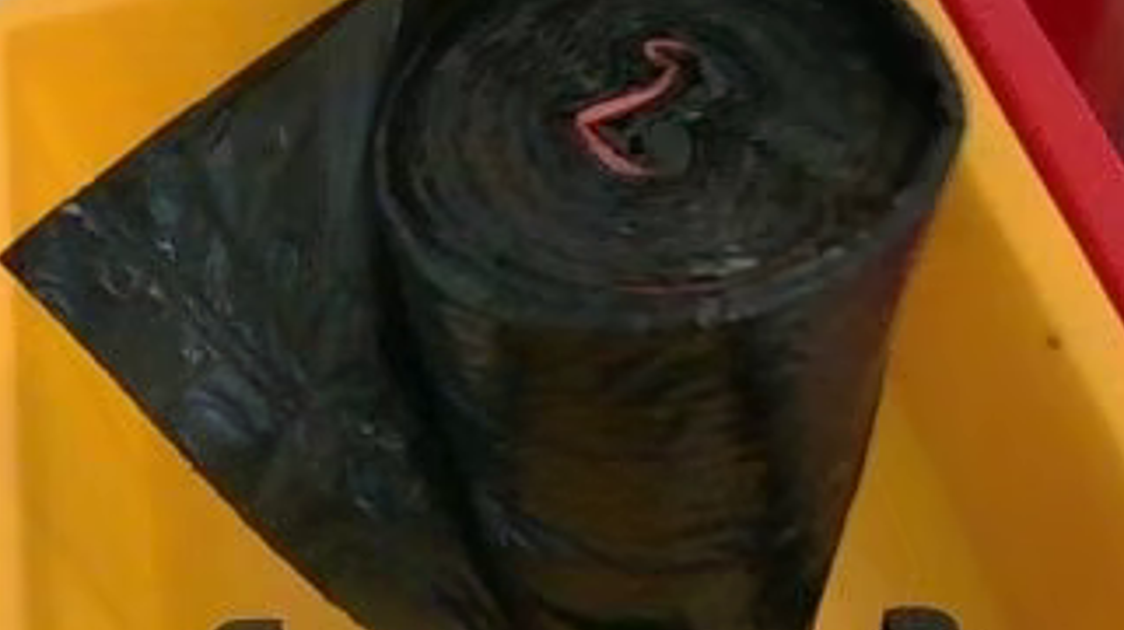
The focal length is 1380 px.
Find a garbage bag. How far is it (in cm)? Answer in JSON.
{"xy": [498, 292], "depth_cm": 10.2}
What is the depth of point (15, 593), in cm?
20.5
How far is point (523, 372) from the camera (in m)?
0.105
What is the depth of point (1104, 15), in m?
0.287
